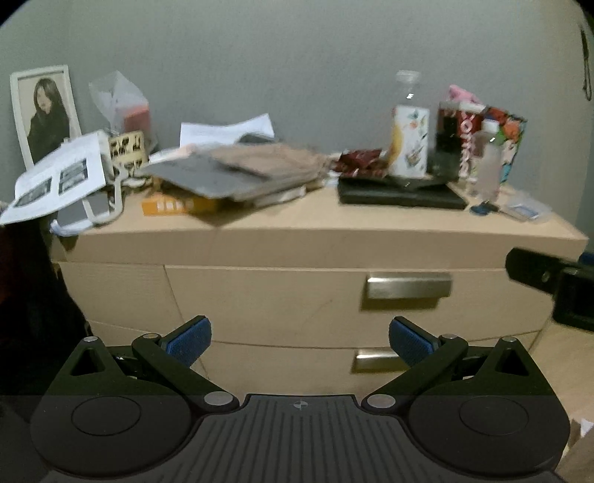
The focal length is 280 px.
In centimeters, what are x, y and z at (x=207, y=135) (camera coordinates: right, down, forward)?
(-19.8, -25.5, 52.4)

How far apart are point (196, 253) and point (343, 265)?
161 mm

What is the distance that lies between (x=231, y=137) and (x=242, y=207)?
0.291 m

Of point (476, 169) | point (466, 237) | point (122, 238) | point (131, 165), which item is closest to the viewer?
point (466, 237)

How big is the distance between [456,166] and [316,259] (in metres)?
0.327

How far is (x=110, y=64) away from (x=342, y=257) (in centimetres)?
80.4

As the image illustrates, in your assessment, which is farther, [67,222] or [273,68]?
[273,68]

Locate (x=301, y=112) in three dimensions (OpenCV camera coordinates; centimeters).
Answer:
(0.2, -32.2, 56.1)

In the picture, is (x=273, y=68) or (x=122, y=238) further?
(x=273, y=68)

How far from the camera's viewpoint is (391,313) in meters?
0.310

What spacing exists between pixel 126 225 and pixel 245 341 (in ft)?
0.726

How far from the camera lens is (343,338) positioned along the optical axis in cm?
33.4

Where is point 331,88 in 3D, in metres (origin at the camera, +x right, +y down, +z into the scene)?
(0.068, -0.367, 0.528)

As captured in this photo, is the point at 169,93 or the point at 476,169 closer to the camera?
the point at 476,169

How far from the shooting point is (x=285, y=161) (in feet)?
1.030

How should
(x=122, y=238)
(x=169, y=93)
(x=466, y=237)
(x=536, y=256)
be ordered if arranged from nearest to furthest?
(x=536, y=256)
(x=466, y=237)
(x=122, y=238)
(x=169, y=93)

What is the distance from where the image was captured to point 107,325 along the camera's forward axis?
0.381m

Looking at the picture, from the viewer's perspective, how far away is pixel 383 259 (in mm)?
277

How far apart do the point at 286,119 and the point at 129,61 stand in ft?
1.558

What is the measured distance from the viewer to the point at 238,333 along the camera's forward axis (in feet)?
1.130

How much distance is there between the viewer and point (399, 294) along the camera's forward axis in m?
0.278

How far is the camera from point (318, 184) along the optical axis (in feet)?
1.231

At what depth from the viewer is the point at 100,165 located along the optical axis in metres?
0.339
